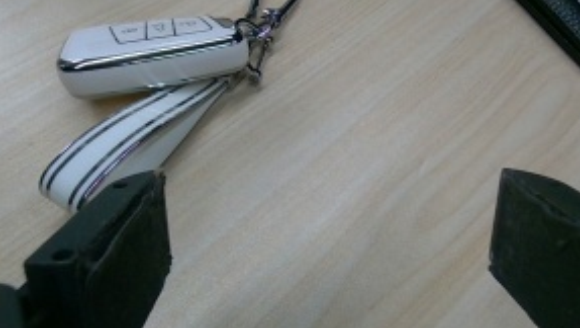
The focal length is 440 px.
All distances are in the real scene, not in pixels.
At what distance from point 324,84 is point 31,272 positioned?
0.14 m

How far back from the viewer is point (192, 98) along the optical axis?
0.528 feet

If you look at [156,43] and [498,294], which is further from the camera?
[156,43]

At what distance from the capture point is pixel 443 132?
0.552ft

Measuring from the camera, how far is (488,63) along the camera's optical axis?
0.620ft

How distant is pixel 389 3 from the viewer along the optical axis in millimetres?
208

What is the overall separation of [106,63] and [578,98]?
187mm

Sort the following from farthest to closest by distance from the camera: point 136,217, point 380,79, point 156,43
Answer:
point 380,79, point 156,43, point 136,217

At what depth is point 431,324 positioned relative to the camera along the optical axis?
130 millimetres

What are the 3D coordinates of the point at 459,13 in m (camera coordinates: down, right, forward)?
(-0.072, 0.081, 0.206)

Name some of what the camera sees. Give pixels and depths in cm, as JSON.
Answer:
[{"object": "white car-key fob", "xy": [152, 55], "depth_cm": 15.4}]

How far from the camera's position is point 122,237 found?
75 millimetres

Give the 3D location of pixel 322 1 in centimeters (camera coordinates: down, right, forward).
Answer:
(-7.7, 1.5, 20.7)

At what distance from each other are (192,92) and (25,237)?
7.3 cm

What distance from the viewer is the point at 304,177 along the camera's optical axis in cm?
15.6

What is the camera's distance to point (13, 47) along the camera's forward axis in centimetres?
18.6

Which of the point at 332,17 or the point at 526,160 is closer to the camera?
the point at 526,160

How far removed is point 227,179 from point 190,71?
41 mm
